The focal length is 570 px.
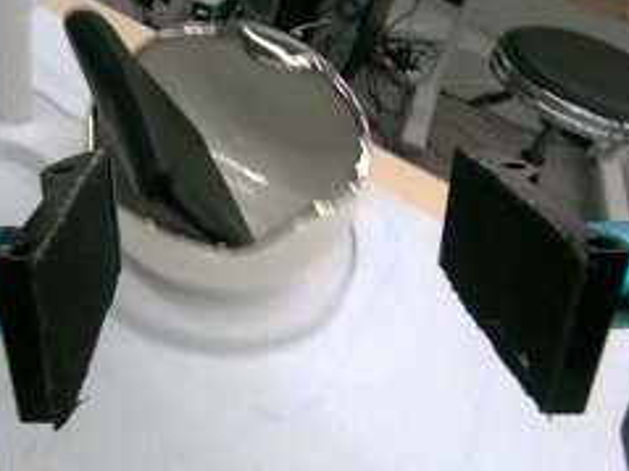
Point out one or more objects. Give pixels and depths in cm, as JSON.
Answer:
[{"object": "shiny lid", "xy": [251, 127], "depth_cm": 30.4}, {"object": "upright post", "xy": [6, 17], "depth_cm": 28.4}]

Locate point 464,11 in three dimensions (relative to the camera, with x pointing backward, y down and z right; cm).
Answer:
(-167.9, -63.8, 41.9)

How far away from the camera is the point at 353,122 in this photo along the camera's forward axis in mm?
265

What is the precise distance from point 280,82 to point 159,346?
0.139 metres

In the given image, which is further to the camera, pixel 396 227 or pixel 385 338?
pixel 396 227

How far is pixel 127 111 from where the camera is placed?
20.0cm

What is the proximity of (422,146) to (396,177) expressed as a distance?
3.851ft

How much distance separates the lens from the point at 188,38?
27.5 cm

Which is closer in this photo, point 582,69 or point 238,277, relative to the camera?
point 238,277

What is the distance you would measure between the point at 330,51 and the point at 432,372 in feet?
5.069

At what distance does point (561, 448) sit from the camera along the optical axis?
30.8 centimetres

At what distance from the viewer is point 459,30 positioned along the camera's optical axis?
1.708m

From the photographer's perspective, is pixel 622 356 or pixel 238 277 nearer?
pixel 238 277

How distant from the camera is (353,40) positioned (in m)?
1.685

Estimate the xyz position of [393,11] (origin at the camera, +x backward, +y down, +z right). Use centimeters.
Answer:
(-235.0, -90.6, 31.1)

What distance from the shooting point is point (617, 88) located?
1023mm

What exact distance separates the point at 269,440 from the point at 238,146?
15.4cm

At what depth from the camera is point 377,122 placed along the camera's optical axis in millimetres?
1735
